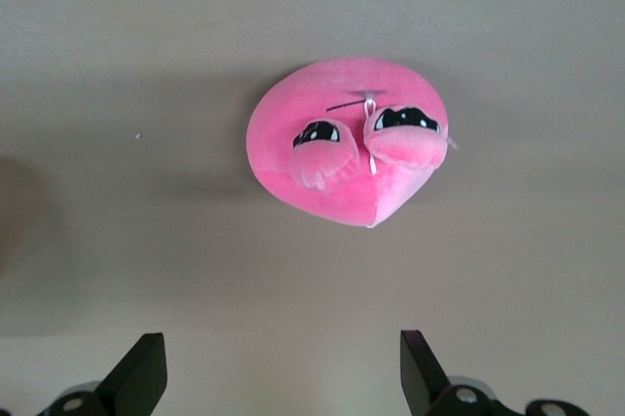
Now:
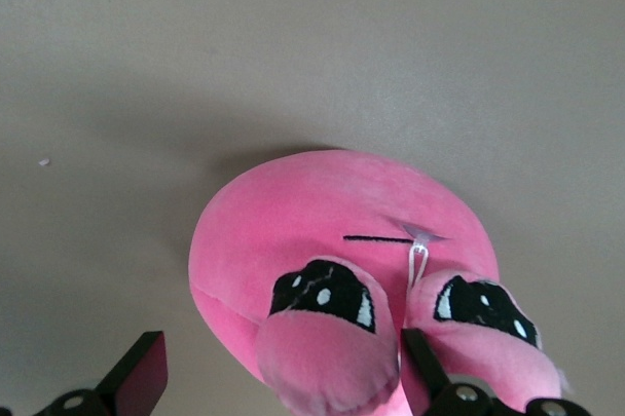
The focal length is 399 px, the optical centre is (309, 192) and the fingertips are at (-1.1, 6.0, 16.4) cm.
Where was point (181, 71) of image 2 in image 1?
[201, 44]
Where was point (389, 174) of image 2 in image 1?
[349, 66]
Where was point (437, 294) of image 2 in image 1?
[376, 119]
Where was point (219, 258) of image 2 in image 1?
[263, 147]
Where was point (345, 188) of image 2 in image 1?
[322, 83]
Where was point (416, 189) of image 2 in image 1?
[369, 70]
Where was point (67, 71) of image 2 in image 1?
[130, 70]
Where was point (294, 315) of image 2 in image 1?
[300, 146]
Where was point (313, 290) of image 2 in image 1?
[308, 134]
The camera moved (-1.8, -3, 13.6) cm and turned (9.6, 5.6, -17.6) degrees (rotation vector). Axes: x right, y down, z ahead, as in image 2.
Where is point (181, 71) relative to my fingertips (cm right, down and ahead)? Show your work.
In image 1: (201, 44)
Lens distortion: small
With the camera's turn undone = (201, 44) rotated by (-9.6, -5.6, 17.6) degrees = (205, 82)
Shift in x = 205 - 181 = 24 px
Pixels from centre = 205 - 309 = -104 px
Depth = (focal length * move right - pixels from centre * move ahead) / shift = (399 * (-1.8) - (-104) * 13.6) / 24 = (-718.2 - (-1414.4)) / 24 = 696.2 / 24 = 29.0 cm
Right of the camera = (x - centre x) * depth / focal length = (181 - 309) * 29.0 / 399 = -9.3 cm
Down from the camera = (y - centre y) * depth / focal length = (71 - 192) * 29.0 / 399 = -8.8 cm
From the fingertips = (right, down, depth) - fingertips = (-9.3, -8.8, 29.0) - (-1.1, 6.0, 16.4) = (-8.2, -14.8, 12.6) cm
Is that point where the fingertips would close? no
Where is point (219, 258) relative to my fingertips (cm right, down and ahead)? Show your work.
In image 1: (263, 147)
Lens distortion: small
With the camera's turn undone = (263, 147) rotated by (-9.6, -5.6, 17.6) degrees = (230, 195)
Shift in y = 195 - 258 = -63 px
Pixels from centre = 195 - 192 = 3 px
Depth = (focal length * move down - pixels from centre * move ahead) / shift = (399 * (-3) - 3 * 13.6) / (-63) = (-1197 - 40.8) / (-63) = -1237.8 / (-63) = 19.6 cm
Right of the camera = (x - centre x) * depth / focal length = (219 - 309) * 19.6 / 399 = -4.4 cm
Down from the camera = (y - centre y) * depth / focal length = (258 - 192) * 19.6 / 399 = 3.2 cm
From the fingertips = (right, down, depth) - fingertips = (-4.4, 3.2, 19.6) - (-1.1, 6.0, 16.4) = (-3.3, -2.8, 3.2) cm
Is that point where the fingertips would close? no
